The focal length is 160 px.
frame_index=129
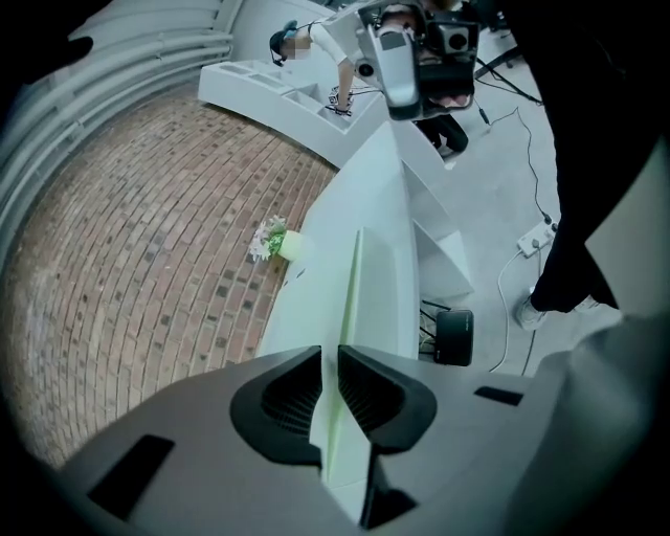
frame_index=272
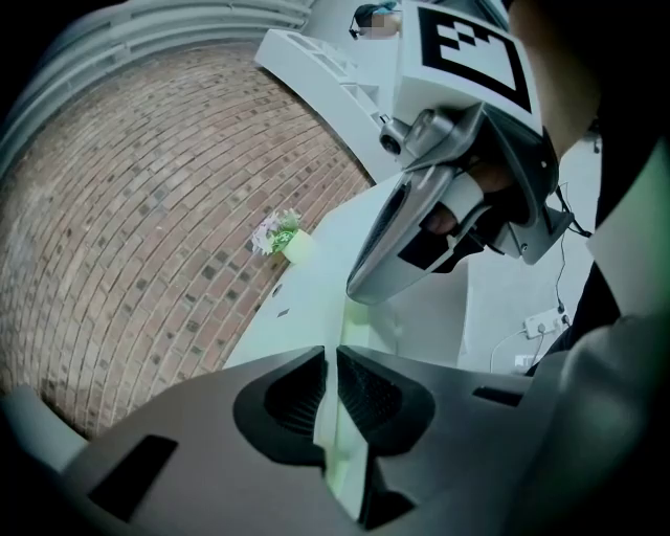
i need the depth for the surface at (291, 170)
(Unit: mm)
724 mm.
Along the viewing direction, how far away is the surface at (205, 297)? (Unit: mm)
464 mm.
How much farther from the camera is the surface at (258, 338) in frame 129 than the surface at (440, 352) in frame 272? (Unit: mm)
459 mm.
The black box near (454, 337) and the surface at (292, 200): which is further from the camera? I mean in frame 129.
The surface at (292, 200).
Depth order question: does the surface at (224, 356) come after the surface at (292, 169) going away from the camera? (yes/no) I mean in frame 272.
No.
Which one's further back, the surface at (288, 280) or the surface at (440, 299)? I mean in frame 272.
The surface at (288, 280).
